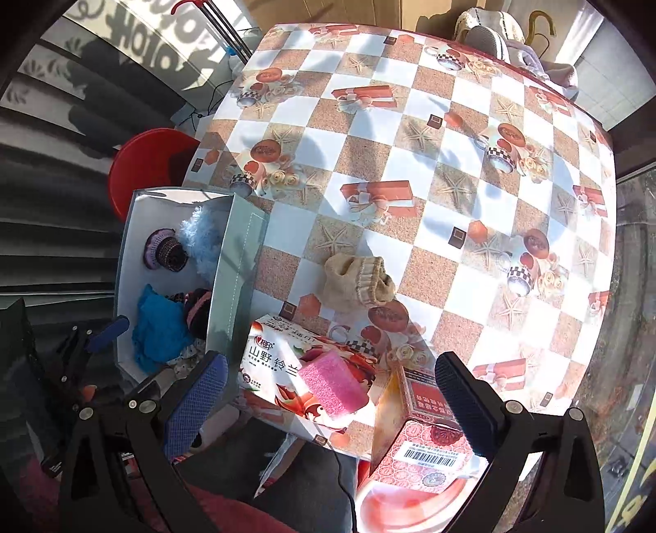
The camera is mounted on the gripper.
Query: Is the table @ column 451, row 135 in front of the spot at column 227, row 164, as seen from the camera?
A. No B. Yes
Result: B
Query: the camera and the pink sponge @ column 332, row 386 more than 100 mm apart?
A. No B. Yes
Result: B
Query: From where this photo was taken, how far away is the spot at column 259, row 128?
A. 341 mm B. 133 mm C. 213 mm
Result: A
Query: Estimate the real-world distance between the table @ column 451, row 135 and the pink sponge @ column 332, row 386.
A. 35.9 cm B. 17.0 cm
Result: A
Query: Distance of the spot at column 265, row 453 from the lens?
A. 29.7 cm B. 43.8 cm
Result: B
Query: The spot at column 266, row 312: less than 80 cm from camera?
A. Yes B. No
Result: A
